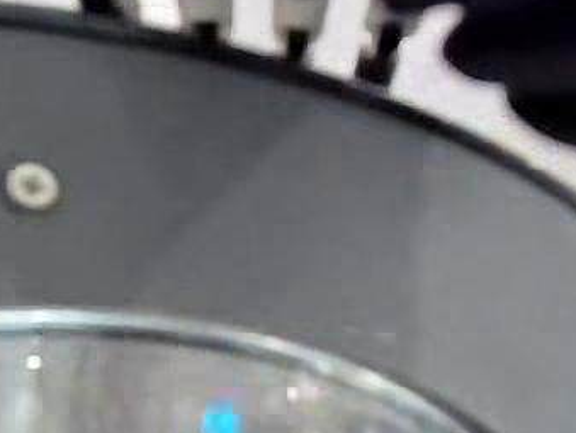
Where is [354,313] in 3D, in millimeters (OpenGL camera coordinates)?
(17, -25, -135)

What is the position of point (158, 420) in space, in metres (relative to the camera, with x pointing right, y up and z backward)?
(-0.039, -0.061, -0.152)

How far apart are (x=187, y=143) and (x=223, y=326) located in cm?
5.2

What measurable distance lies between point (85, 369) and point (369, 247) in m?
0.086

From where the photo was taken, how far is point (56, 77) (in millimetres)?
104

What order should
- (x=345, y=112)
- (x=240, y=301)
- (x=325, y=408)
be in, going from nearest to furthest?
(x=345, y=112)
(x=240, y=301)
(x=325, y=408)

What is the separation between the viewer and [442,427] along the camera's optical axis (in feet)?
0.510

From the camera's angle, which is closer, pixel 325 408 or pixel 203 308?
pixel 203 308

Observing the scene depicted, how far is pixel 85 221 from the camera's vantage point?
0.389 feet

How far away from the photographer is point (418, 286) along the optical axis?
131 millimetres

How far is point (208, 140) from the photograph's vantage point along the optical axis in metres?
0.113

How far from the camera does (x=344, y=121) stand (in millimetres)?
113

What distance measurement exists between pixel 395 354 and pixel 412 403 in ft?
0.066

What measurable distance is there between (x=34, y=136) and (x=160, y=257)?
1.58 inches

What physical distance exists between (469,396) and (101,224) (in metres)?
0.110

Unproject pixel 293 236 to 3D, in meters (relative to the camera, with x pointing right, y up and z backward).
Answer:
(0.001, -0.005, -0.124)

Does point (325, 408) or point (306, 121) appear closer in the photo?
point (306, 121)

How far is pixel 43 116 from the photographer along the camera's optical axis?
107 mm

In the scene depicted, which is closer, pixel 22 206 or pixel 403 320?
pixel 22 206

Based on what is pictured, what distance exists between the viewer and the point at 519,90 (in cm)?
6.6

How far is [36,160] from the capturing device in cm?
11.1

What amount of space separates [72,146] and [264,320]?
65 millimetres

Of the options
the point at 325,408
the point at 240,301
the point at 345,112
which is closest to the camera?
the point at 345,112
